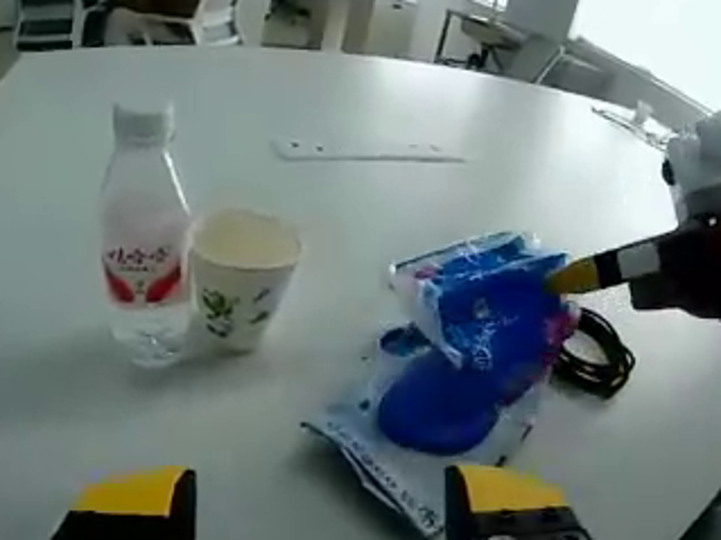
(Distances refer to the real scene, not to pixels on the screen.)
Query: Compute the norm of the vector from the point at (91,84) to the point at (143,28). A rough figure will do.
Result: 183 centimetres
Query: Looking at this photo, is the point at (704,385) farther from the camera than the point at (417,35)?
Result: no
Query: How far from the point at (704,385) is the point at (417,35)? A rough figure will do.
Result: 389 centimetres
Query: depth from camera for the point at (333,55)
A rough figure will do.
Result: 111 centimetres
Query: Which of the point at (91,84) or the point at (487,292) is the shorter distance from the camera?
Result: the point at (487,292)
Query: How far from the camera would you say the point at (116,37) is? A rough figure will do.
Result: 211 centimetres
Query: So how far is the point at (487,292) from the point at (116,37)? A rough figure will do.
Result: 259 centimetres
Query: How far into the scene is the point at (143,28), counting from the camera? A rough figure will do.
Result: 209 centimetres
